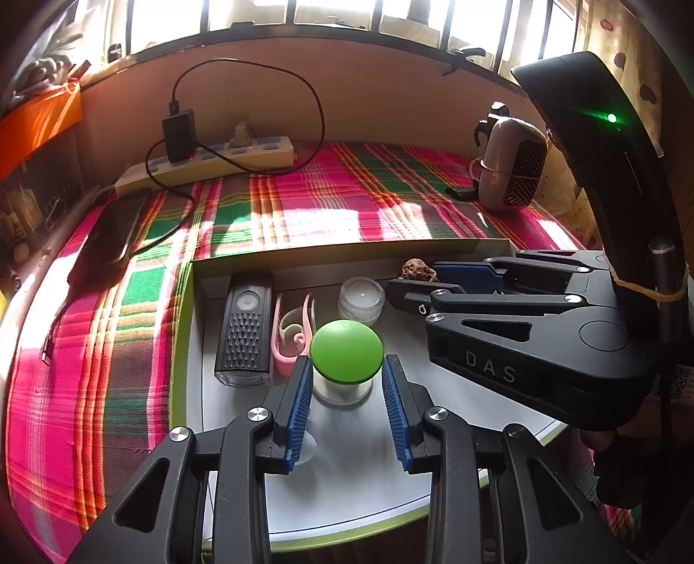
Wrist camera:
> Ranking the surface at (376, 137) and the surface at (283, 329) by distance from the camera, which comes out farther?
the surface at (376, 137)
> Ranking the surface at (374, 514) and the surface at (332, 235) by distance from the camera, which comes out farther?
the surface at (332, 235)
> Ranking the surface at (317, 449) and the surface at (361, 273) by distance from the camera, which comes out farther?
the surface at (361, 273)
